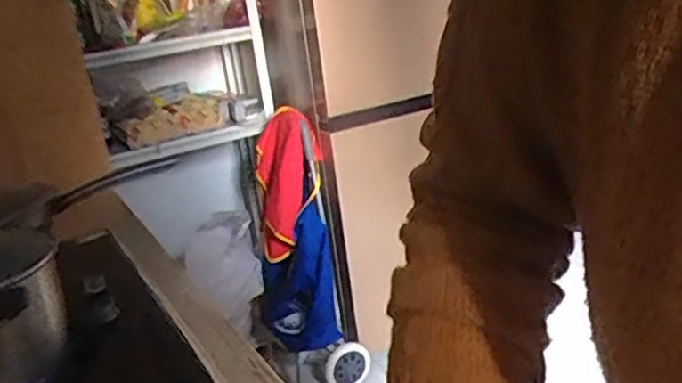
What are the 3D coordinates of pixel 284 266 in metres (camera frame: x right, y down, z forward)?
(-0.148, 0.197, 1.745)

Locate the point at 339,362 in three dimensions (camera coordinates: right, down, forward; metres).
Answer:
(-0.004, 0.462, 1.795)

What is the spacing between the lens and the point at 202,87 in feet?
5.682

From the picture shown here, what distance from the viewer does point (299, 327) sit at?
1.784 metres

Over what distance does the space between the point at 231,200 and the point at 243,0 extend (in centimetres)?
66.4

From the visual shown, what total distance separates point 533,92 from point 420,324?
0.121 metres

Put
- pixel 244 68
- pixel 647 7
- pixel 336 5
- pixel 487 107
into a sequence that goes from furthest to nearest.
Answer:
pixel 244 68 → pixel 336 5 → pixel 487 107 → pixel 647 7

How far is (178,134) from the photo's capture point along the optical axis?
1754 mm

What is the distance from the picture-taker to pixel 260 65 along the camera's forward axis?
1712 mm

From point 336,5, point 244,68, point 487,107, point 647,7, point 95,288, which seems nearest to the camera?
point 647,7

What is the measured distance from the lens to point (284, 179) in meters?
1.640

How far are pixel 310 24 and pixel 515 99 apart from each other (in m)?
1.355

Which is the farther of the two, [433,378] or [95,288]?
[95,288]

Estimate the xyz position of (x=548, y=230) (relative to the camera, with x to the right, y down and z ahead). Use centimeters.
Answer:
(10.3, 1.9, 33.1)

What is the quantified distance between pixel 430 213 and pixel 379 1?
1.452 metres

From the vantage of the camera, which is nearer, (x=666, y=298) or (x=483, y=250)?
(x=666, y=298)

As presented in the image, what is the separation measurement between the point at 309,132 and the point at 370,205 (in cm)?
28.8

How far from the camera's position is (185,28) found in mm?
1651

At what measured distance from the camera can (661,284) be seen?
211 millimetres

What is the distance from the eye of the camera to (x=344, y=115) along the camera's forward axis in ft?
5.458

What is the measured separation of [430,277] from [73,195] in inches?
34.77

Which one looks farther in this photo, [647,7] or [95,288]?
[95,288]

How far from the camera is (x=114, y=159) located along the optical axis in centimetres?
165.3
